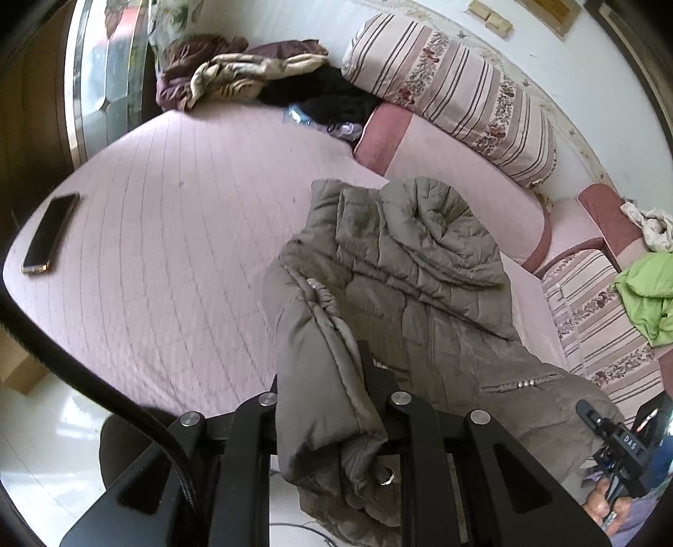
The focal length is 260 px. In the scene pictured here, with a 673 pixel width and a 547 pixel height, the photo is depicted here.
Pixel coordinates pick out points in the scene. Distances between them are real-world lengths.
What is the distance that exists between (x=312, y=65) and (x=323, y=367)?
875mm

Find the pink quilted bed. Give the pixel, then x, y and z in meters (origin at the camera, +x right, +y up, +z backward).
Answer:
(168, 235), at (-0.247, 0.067, -0.319)

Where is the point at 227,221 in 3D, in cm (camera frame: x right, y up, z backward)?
(-17.2, 9.3, -37.7)

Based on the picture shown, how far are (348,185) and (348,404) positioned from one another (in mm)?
437

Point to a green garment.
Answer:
(648,294)

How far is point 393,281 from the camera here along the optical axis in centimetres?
39.3

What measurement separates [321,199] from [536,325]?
71.7cm

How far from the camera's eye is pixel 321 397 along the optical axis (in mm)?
76

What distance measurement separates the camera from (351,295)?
0.349 metres

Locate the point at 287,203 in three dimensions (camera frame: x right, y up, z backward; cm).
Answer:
(-8.9, 14.1, -45.4)

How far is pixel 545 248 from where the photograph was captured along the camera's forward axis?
0.772 meters

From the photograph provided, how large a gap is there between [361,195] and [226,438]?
40.4 cm

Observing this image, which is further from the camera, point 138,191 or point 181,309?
point 138,191

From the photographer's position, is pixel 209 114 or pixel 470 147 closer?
pixel 209 114

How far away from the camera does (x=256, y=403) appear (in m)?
0.077

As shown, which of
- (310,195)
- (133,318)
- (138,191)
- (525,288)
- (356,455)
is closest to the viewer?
(356,455)

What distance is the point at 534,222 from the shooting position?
73.3 cm

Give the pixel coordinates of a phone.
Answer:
(48, 235)

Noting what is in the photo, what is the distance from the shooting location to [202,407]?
22.9 centimetres

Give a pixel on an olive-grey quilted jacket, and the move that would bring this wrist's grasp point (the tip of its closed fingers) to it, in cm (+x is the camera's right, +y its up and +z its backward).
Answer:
[420, 274], offset (13.6, 4.6, -26.6)

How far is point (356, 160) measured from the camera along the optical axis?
0.731 metres
